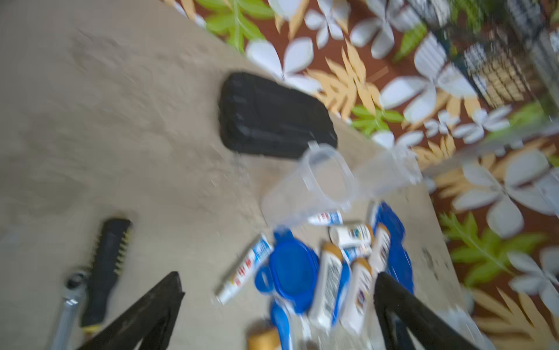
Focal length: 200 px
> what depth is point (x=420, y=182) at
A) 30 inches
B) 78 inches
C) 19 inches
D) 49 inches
A
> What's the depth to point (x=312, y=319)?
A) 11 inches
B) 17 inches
A
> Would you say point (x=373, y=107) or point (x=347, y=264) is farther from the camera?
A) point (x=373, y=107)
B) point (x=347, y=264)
A
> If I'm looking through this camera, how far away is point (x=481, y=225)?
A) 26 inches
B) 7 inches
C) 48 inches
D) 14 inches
A
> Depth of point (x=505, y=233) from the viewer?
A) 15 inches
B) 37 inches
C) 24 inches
C
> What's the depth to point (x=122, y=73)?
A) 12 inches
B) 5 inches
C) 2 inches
A
